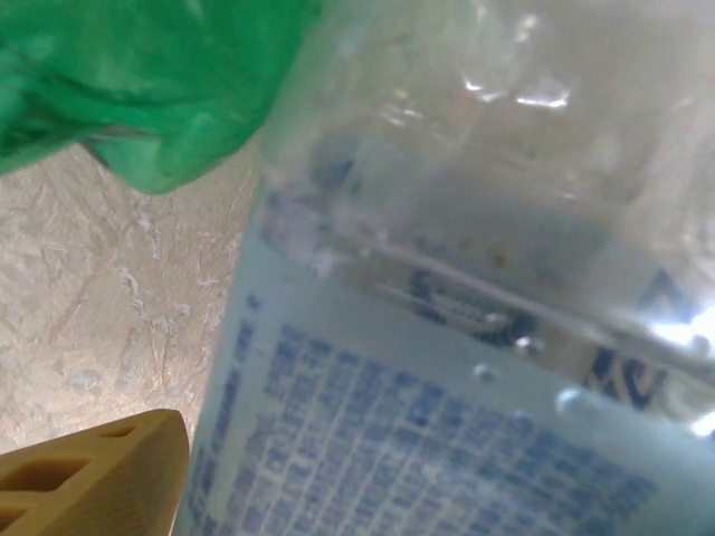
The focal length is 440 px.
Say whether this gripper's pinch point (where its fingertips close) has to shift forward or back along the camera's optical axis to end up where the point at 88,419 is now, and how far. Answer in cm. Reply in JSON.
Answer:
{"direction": "forward", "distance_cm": 4.2}

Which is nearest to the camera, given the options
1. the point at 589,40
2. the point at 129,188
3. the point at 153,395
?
the point at 589,40

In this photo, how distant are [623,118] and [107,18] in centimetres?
8.3

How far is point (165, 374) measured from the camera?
118 mm

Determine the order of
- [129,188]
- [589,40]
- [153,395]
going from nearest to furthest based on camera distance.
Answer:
1. [589,40]
2. [129,188]
3. [153,395]

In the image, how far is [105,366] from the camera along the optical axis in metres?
0.123

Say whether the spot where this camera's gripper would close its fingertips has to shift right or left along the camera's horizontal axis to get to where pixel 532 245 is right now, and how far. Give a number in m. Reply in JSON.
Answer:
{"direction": "right", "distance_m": 0.029}

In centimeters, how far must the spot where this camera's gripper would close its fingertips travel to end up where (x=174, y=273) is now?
5.5

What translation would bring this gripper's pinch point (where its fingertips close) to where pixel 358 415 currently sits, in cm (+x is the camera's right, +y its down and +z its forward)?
(0.0, -1.0, -2.3)

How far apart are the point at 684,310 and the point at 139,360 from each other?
4.92 inches

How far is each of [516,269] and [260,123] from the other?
0.176ft

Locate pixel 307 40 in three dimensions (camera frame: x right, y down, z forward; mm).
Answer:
(-8, -40, 77)

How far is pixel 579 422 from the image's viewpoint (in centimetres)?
6.8

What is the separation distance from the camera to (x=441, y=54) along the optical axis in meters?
0.072

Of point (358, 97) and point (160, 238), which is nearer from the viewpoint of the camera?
point (358, 97)

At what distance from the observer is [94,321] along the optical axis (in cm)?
11.7

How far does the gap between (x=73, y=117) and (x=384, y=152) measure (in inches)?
2.10

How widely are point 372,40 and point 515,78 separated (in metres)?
0.025

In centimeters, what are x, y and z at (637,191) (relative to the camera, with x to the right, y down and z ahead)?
(4.8, -1.2, 7.2)

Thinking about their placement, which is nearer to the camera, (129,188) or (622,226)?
(622,226)

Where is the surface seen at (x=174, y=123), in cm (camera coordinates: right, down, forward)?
(-3.1, -2.5, 7.6)

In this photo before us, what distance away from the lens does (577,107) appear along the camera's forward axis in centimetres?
7.1

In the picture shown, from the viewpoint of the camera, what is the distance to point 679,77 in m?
0.066

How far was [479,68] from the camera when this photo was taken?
2.83 inches

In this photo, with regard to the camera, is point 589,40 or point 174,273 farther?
point 174,273

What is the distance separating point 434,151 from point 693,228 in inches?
1.77

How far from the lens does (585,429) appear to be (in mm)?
67
